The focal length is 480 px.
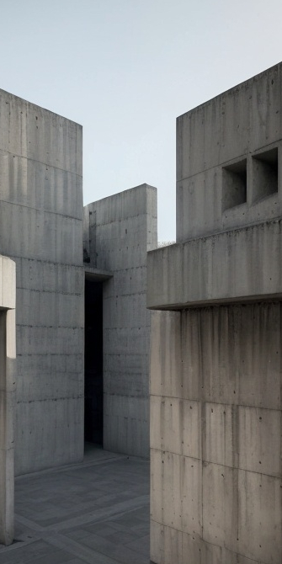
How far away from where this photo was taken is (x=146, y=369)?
77.8 ft

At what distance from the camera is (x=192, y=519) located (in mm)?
9237

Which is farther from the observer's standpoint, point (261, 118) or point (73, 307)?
point (73, 307)

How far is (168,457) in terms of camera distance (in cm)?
986

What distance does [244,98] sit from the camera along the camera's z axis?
28.8 feet

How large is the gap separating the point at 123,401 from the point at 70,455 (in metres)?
3.87

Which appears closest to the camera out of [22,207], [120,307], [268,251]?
[268,251]

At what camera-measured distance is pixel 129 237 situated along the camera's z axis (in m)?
25.2

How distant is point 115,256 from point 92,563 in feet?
52.5

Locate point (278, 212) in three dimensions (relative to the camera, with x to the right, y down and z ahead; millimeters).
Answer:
(2281, -1155, 8009)

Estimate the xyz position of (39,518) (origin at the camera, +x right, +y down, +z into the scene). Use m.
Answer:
(-3.24, 7.54, 15.42)

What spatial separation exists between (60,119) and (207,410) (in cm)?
1776

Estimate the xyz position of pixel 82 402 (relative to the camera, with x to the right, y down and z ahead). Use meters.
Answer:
(-2.78, 5.77, 23.12)

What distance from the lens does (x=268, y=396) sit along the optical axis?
319 inches

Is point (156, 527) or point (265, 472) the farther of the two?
point (156, 527)

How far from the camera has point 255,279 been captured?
23.5 feet

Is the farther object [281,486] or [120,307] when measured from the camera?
[120,307]

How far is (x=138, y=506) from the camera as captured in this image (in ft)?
54.4

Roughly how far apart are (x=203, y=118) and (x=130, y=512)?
41.6 ft

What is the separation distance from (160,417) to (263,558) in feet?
10.5

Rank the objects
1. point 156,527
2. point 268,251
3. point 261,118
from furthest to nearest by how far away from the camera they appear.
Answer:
1. point 156,527
2. point 261,118
3. point 268,251

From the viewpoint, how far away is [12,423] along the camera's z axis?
1361 cm

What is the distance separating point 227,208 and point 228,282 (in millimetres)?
2125
